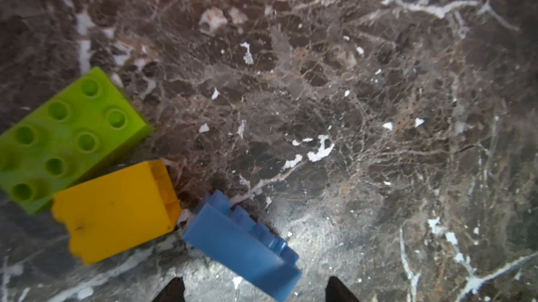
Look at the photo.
If the lime-green eight-stud plastic brick seen at column 86, row 126 should be pushed toward the blue lego seen at column 239, row 242, do the fingers go on its right or left side in the camera image? -> Left
If a reach ended at the yellow lego seen at column 119, row 209 instead of the blue lego seen at column 239, row 242, which way must the arm go to fix it, left or right? -> Right
Does a band rising from the image's bottom edge touch the lime-green eight-stud plastic brick seen at column 86, row 126 before it touches the blue lego seen at column 239, row 242? -> No
In OpenGL-style texture coordinates with v = 0 at the bottom of the image, which has the greater v, the yellow lego seen at column 119, row 209 or the lime-green eight-stud plastic brick seen at column 86, row 126? -> The lime-green eight-stud plastic brick
